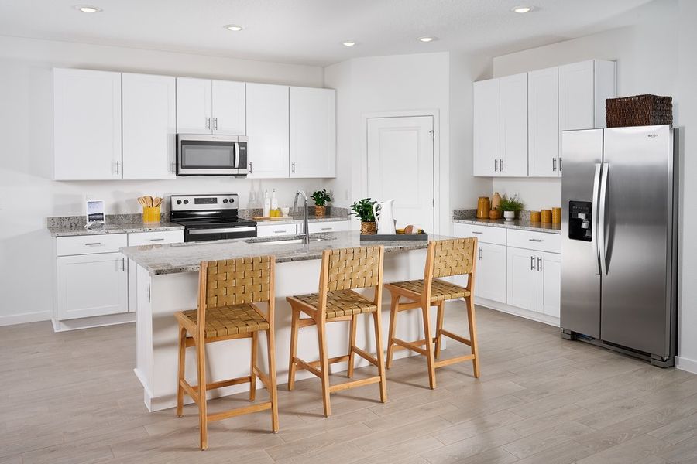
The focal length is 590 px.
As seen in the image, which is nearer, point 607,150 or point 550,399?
point 550,399

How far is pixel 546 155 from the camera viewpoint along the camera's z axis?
5473mm

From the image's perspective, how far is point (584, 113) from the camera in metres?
5.07

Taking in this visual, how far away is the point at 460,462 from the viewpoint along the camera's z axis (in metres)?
2.83

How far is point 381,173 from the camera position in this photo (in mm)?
6359

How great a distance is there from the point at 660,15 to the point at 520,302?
105 inches

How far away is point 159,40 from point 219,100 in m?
0.83

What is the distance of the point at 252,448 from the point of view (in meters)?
2.98

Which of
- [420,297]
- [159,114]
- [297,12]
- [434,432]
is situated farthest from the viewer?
[159,114]

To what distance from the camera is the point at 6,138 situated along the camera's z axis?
5.37m

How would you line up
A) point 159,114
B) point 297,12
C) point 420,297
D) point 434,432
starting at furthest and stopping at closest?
point 159,114 > point 297,12 > point 420,297 > point 434,432

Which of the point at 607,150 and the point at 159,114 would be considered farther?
the point at 159,114

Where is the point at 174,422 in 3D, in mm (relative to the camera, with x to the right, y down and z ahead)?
(-969, 1064, 3281)

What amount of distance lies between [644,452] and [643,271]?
1640 millimetres

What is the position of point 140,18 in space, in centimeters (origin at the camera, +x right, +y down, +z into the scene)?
(-166, -170, 469)

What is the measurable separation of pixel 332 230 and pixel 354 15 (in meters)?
2.55

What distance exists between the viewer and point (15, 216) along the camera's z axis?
5434 millimetres

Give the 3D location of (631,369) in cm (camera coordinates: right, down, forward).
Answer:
(199, 97, 414)

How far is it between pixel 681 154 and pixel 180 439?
370 centimetres

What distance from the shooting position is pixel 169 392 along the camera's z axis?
3.46 m

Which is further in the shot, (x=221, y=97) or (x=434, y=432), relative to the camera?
(x=221, y=97)

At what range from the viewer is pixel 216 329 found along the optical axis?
3025mm

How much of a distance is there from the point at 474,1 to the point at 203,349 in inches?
122
